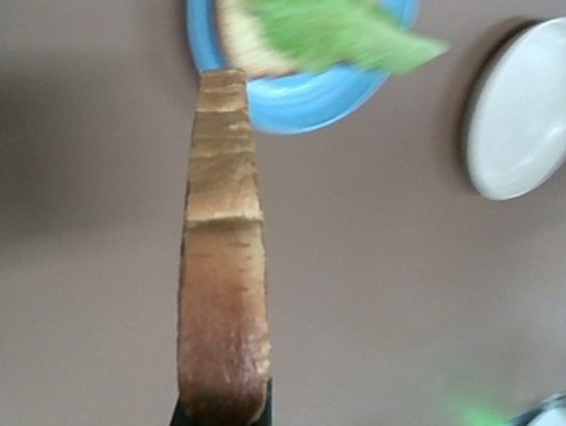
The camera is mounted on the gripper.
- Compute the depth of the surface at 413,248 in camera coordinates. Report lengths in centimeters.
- 68.4 centimeters or so.
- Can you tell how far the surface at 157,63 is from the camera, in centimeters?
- 42.3 centimeters.
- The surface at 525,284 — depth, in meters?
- Depth: 0.875 meters.
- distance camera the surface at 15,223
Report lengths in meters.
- 0.410 meters or so.
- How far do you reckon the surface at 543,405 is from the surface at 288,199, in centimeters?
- About 78.5 centimeters apart.
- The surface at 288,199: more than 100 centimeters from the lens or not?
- no
